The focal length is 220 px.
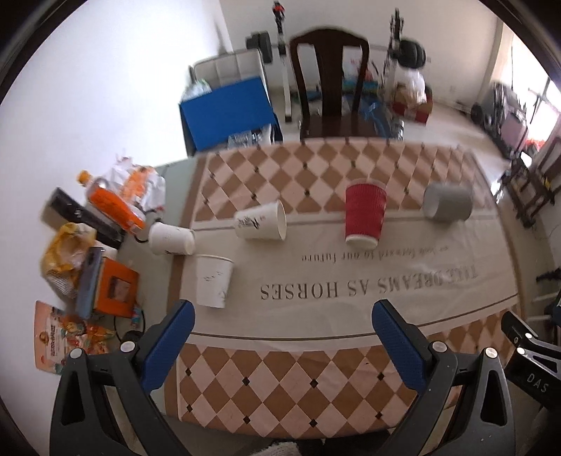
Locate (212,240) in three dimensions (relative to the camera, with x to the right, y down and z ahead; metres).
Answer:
(-0.151, 0.007, 0.453)

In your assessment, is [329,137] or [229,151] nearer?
[229,151]

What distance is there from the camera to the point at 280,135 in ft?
4.007

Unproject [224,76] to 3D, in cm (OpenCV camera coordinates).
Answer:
(-32.1, -90.8, 93.1)

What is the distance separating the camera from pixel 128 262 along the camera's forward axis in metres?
0.461

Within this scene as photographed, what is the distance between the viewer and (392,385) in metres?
0.284

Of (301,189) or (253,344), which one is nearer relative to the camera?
(253,344)

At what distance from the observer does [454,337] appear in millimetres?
294

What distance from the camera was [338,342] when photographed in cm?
33.7

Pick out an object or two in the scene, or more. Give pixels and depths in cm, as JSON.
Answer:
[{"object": "grey cup", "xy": [448, 202], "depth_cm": 34.3}, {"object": "brown-and-cream diamond-checked tablecloth", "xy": [316, 382], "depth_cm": 31.0}, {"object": "ribbed red cup", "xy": [365, 218], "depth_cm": 36.5}, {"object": "orange bottle", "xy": [116, 207], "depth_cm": 39.1}]

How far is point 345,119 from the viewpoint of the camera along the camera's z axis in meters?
1.088

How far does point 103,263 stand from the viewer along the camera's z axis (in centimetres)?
32.9

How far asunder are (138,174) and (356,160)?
24.40 inches

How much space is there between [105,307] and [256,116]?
1044 millimetres

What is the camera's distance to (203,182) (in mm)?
531

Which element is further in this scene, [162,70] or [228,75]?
[228,75]

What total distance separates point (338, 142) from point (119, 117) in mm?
704

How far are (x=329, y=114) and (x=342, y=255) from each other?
1040 mm
